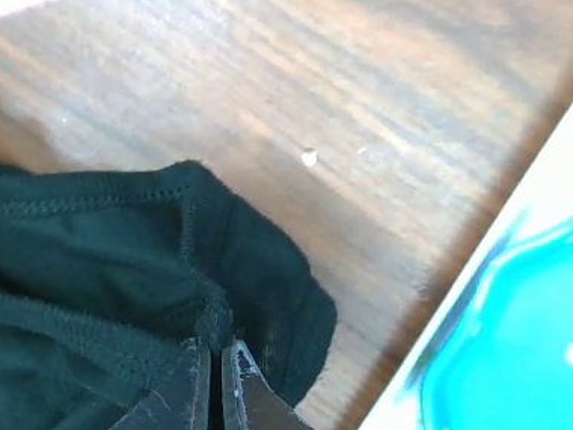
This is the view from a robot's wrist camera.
What's the range from the camera to the spot at (533, 64) (meters)? Digits only.
0.241
What's the spatial distance between the spot at (52, 299) and the fabric at (32, 301) (meters)? Digits only. If something is missing from the image, reply 'None'.
0.021
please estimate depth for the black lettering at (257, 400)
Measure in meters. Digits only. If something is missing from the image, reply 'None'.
None
